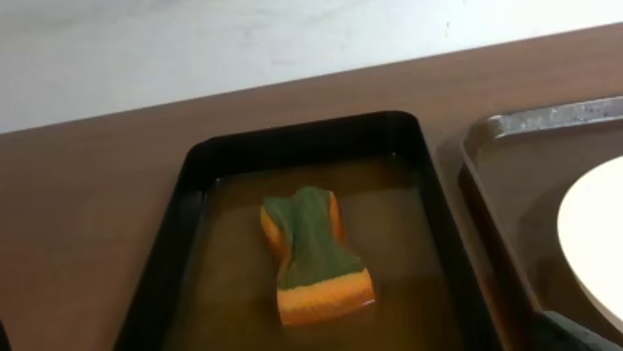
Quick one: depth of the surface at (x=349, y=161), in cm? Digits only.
44.3
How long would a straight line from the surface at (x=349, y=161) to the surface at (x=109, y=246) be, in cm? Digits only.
20.8
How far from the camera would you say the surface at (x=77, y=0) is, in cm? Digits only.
55.8
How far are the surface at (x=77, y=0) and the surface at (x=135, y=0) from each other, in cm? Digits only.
6.6
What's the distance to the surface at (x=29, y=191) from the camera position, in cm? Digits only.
50.1
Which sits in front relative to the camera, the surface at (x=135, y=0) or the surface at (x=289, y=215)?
surface at (x=289, y=215)
